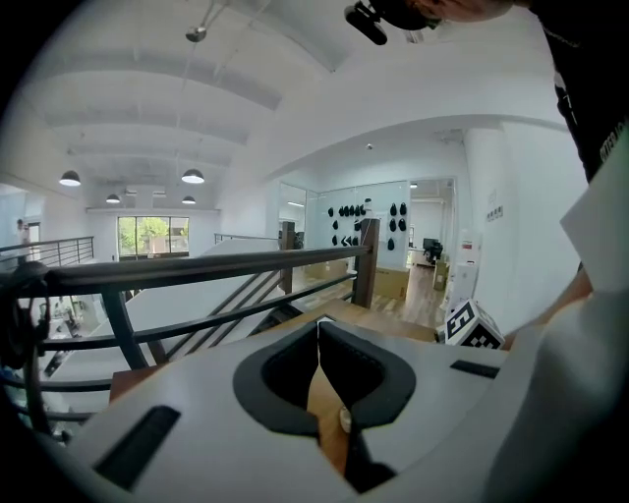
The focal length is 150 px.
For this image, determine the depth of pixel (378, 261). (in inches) The camera is 124.8 in from pixel (378, 261).
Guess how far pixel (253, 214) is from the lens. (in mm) The depth is 3358 mm.
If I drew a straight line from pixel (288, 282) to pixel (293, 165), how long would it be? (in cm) Best guess: 187.9 cm.
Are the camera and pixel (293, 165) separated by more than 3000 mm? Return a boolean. False
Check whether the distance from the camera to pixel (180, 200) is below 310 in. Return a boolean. True
